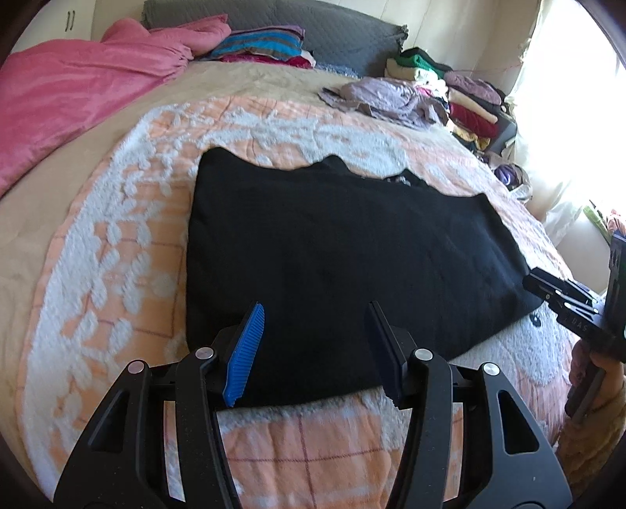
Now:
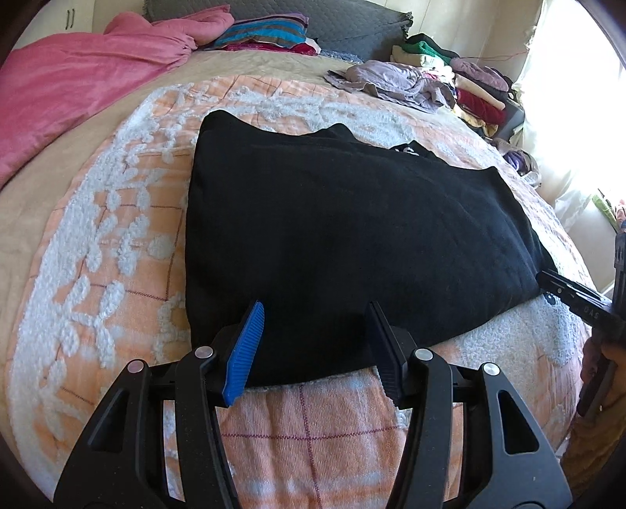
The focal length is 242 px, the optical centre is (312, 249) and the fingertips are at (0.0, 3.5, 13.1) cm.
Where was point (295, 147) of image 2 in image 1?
[290, 183]
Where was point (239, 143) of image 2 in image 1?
[237, 178]
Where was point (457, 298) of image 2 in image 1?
[442, 331]
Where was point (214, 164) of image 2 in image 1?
[214, 198]
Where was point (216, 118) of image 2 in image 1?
[215, 155]
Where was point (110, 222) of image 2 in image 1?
[113, 257]
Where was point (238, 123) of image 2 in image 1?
[236, 159]
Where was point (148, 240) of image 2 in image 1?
[151, 279]
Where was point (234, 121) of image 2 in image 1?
[232, 158]
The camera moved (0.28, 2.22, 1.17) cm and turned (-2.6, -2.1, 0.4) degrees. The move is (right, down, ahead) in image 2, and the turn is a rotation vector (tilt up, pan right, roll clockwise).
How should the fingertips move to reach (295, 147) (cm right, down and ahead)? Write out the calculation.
In image 1: (290, 183)
Lens distortion: too large to triangulate
Depth by eye ≈ 20.0 cm
Right of the camera ≈ -1.5 cm
Down from the camera ≈ -9.1 cm
From the fingertips = (right, down, depth) - fingertips = (-1.5, -9.1, 20.0) - (0.0, 3.5, 13.1) = (-1.5, -12.6, 6.9) cm
Between the fingers? no
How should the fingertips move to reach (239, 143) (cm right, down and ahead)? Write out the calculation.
In image 1: (237, 178)
Lens distortion: too large to triangulate
Depth by eye ≈ 17.9 cm
Right of the camera ≈ -6.0 cm
Down from the camera ≈ -8.7 cm
From the fingertips = (right, down, depth) - fingertips = (-6.0, -8.7, 17.9) - (0.0, 3.5, 13.1) = (-6.0, -12.2, 4.8) cm
Between the fingers? no
